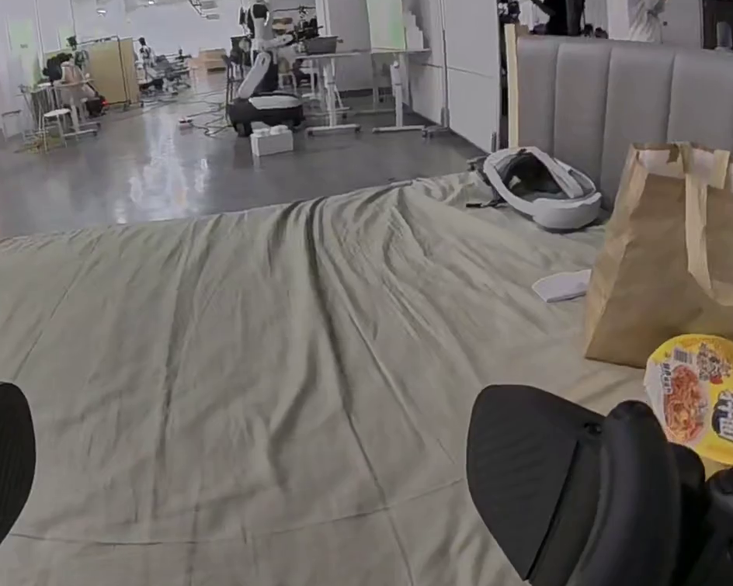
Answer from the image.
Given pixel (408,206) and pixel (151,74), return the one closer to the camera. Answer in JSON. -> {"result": "pixel (408,206)"}
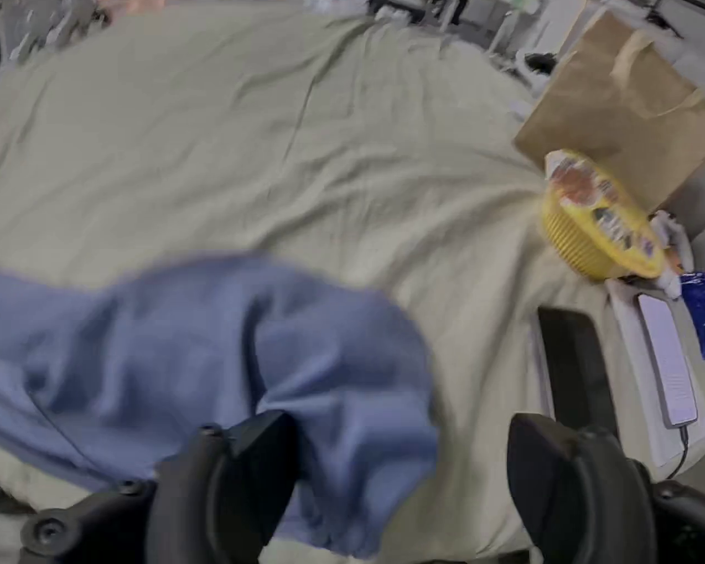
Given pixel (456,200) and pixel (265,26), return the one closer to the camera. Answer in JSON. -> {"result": "pixel (456,200)"}
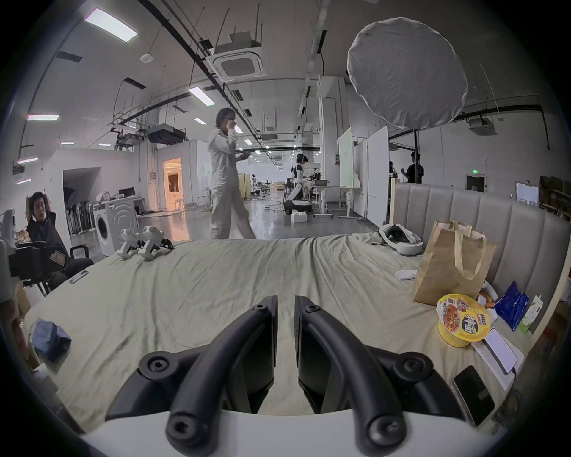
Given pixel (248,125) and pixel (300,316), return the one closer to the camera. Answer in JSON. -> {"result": "pixel (300,316)"}
